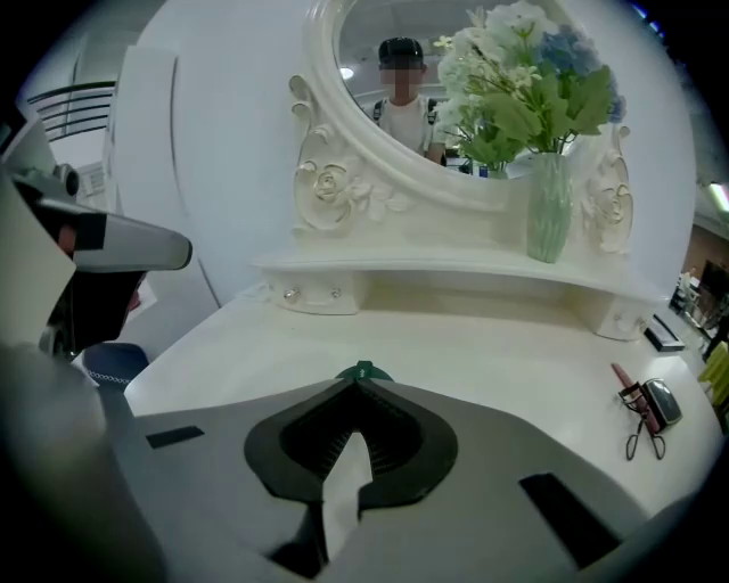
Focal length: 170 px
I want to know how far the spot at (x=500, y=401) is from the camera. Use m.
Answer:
about 0.115 m
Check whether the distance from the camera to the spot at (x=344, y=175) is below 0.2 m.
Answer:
no
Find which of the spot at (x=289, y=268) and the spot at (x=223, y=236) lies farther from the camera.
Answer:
the spot at (x=223, y=236)
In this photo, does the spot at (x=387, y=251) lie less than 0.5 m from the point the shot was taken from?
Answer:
yes
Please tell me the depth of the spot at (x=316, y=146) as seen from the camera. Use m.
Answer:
about 0.236 m
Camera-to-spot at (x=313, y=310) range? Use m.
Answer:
about 0.256 m
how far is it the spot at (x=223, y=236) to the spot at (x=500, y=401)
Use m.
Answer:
about 0.754 m
